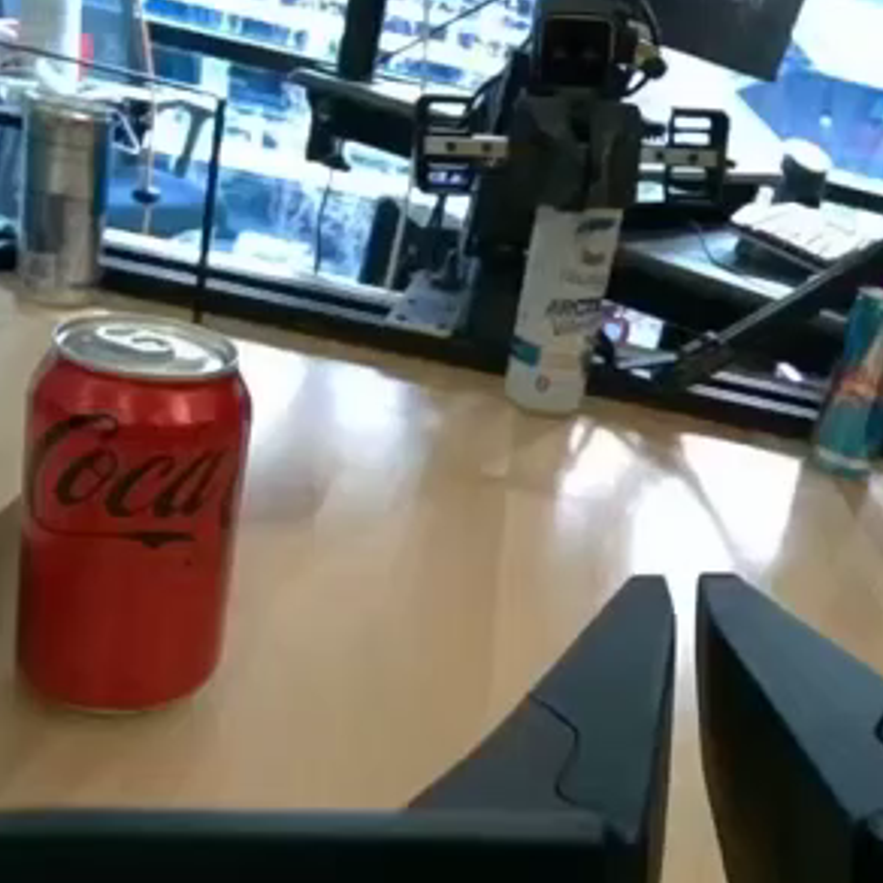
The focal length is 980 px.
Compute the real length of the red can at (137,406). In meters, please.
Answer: It's about 0.126 meters long.
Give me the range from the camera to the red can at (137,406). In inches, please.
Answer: The camera is 11.0 inches from the red can at (137,406).
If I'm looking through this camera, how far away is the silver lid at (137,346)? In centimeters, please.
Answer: Roughly 29.7 centimeters from the viewpoint.
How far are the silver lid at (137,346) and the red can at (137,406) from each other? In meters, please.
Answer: It comes to 0.027 meters.
